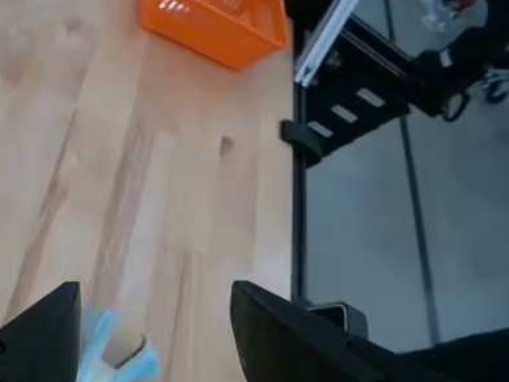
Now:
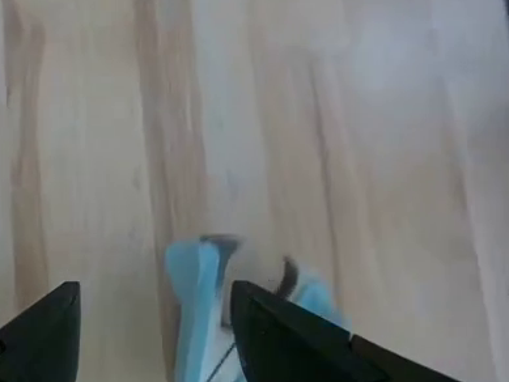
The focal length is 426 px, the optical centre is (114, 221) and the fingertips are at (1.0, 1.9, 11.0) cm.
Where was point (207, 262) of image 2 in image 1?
[105, 319]
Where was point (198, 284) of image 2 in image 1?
[97, 328]
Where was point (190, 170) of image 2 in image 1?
[112, 280]
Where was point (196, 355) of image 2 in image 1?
[82, 372]
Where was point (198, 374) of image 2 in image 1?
out of view
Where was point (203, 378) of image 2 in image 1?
out of view
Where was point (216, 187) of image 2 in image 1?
[122, 294]
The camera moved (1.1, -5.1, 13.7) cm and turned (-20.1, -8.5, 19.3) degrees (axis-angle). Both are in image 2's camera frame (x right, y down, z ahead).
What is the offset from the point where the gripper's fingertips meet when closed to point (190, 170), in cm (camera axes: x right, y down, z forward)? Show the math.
In image 1: (112, 280)
Lens distortion: small
With the camera's turn undone = (112, 280) rotated by (20.1, 8.5, -19.3) degrees = (170, 117)
Parallax in y = 117 − 170 = -53 px
Pixels from centre = 117 − 221 = -104 px
Depth = (focal length × move down − pixels from centre × move ahead) ÷ parallax = (426 × (-5.1) − (-104) × 13.7) ÷ (-53) = (-2172.6 − (-1424.8)) ÷ (-53) = -747.8 ÷ (-53) = 14.1 cm
Right of the camera = (x − centre x) × depth ÷ focal length = (190 − 114) × 14.1 ÷ 426 = 2.5 cm
Down from the camera = (y − centre y) × depth ÷ focal length = (170 − 221) × 14.1 ÷ 426 = -1.7 cm
From the fingertips = (right, down, depth) − fingertips = (2.5, -1.7, 14.1) − (1.0, 1.9, 11.0) = (1.5, -3.6, 3.1) cm
Would closing now pinch that exact spot? no
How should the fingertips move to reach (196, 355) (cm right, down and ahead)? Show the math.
In image 1: (82, 372)
Lens distortion: small
With the camera's turn undone = (82, 372) rotated by (20.1, 8.5, -19.3) degrees = (170, 211)
Parallax in y = 211 − 355 = -144 px
Pixels from centre = 211 − 221 = -10 px
Depth = (focal length × move down − pixels from centre × move ahead) ÷ parallax = (426 × (-5.1) − (-10) × 13.7) ÷ (-144) = (-2172.6 − (-137)) ÷ (-144) = -2035.6 ÷ (-144) = 14.1 cm
Right of the camera = (x − centre x) × depth ÷ focal length = (196 − 114) × 14.1 ÷ 426 = 2.7 cm
Down from the camera = (y − centre y) × depth ÷ focal length = (355 − 221) × 14.1 ÷ 426 = 4.4 cm
From the fingertips = (right, down, depth) − fingertips = (2.7, 4.4, 14.1) − (1.0, 1.9, 11.0) = (1.7, 2.5, 3.1) cm
Would closing now pinch that exact spot? no
